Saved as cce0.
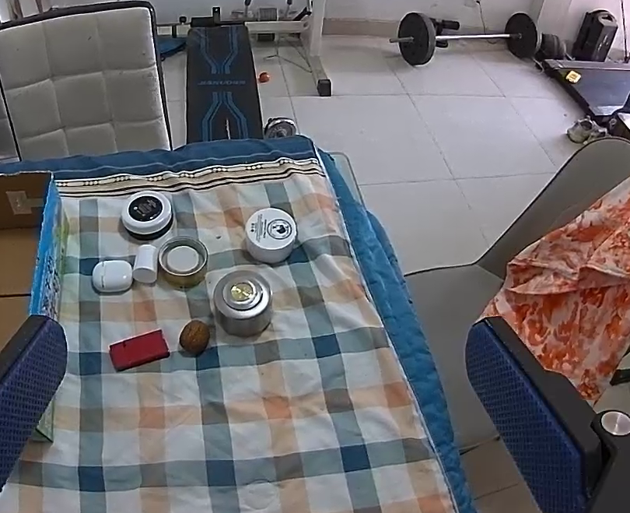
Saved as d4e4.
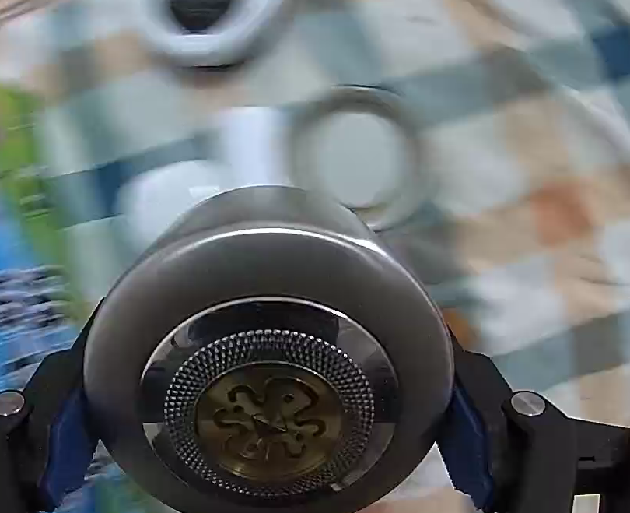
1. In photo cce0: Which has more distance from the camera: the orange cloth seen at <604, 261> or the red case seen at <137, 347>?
orange cloth
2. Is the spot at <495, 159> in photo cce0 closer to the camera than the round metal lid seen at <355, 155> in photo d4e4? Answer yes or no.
No.
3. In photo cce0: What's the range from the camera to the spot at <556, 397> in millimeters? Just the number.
88
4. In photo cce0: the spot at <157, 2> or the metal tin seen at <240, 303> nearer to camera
metal tin seen at <240, 303>
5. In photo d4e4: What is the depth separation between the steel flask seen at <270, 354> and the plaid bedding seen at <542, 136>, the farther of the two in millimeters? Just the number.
137
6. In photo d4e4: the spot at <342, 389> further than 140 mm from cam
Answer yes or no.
No.
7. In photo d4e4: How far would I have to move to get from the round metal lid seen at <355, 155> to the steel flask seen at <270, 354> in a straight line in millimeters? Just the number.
147
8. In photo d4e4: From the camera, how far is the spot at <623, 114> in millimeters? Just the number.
209
